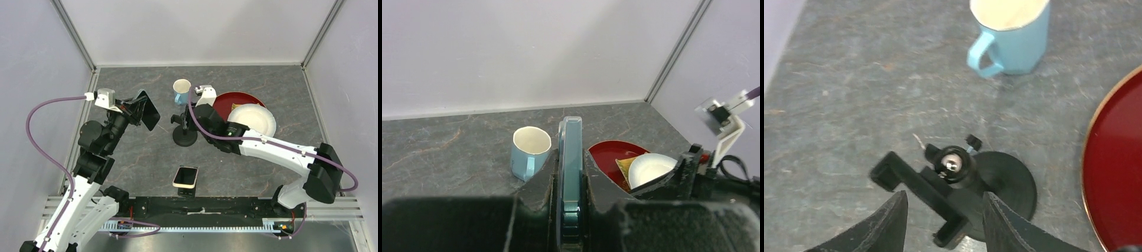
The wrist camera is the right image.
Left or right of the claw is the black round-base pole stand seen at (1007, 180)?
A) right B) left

A)

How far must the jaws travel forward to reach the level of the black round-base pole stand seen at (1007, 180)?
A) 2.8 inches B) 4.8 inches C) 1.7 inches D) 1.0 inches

B)

